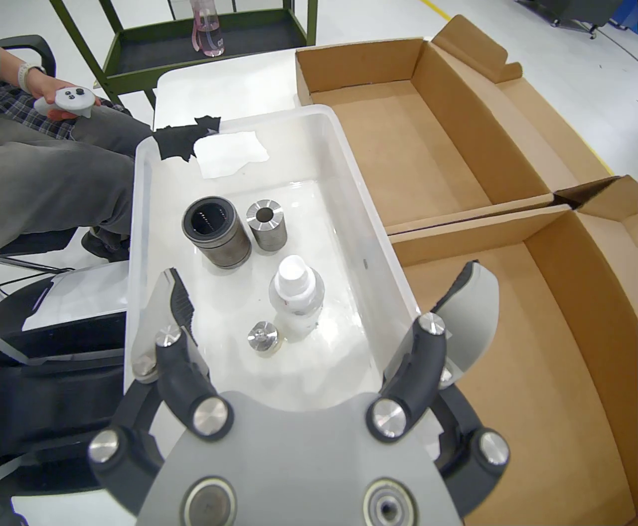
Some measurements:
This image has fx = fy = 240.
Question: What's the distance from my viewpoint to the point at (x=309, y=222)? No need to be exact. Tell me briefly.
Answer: The depth is 12 inches.

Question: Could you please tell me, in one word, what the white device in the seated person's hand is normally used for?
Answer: Controlling

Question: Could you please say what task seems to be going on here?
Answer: A robot gripper seems to be getting ready to pick up items from a white plastic bin.

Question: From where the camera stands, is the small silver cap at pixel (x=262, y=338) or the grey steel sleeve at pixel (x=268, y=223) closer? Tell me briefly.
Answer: The small silver cap.

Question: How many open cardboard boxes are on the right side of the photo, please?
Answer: There are two open cardboard boxes.

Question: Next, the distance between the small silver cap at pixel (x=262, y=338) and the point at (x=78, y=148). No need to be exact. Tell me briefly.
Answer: Roughly 20 inches.

